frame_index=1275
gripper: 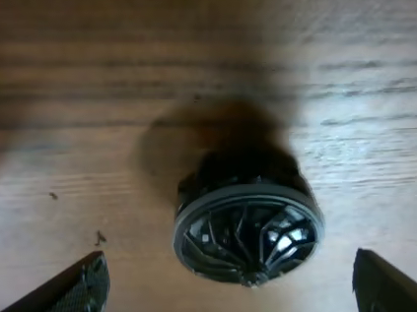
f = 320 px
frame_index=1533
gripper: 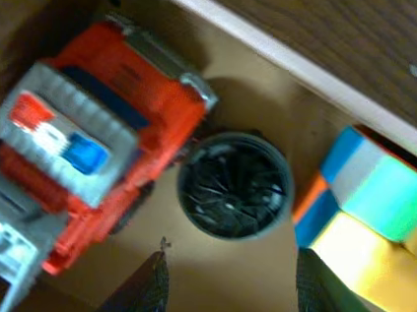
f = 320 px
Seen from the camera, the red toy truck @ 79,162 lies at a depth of 96 mm.
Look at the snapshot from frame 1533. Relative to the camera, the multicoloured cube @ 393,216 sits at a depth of 107 mm.
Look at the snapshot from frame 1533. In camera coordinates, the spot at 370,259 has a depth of 113 mm.
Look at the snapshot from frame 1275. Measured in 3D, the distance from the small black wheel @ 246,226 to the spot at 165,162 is 36 mm.
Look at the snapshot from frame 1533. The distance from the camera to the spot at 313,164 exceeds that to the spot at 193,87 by 33 mm.
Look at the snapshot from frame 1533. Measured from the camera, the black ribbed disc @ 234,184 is 140 mm away.
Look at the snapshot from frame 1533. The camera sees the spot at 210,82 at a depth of 154 mm.
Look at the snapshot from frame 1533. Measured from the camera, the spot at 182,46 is 150 mm away.
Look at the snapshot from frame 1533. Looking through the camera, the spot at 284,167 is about 137 mm away.
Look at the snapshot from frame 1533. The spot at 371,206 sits 108 mm from the camera.
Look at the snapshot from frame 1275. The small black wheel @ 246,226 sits 99 mm from the camera.
